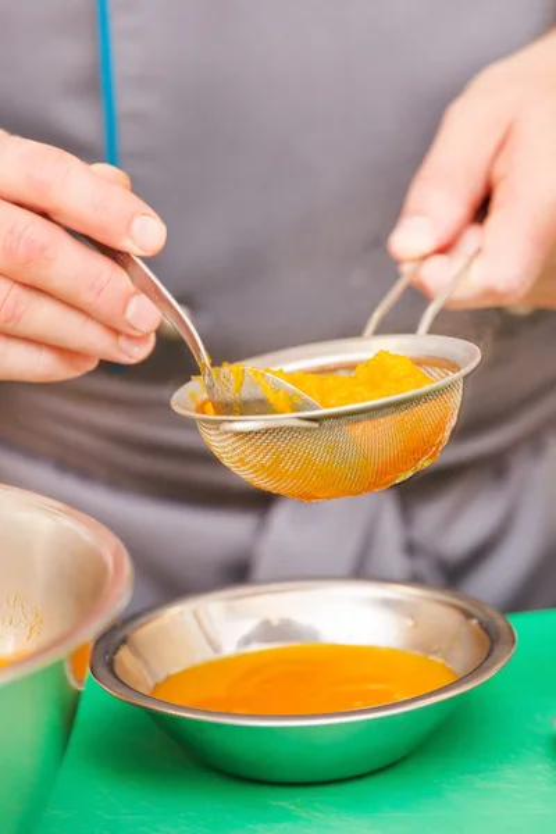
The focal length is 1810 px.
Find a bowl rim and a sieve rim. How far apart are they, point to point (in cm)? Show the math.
Bowl rim: pixel (445, 692), depth ~ 57.9 cm
Sieve rim: pixel (352, 409), depth ~ 60.5 cm
Difference in the image plane ~ 9.5 cm
Depth difference = 60.5 - 57.9 = 2.6 cm
Straight-line distance = sqrt(difference in the image plane**2 + depth difference**2) = sqrt(9.5**2 + 2.6**2) = 9.8 cm
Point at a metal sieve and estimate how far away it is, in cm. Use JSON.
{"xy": [345, 428], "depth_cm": 61.4}
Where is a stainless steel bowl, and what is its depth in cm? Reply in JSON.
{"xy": [305, 623], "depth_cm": 67.7}
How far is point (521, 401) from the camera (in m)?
0.824
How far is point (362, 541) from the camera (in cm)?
82.0
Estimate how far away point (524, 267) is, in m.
0.668
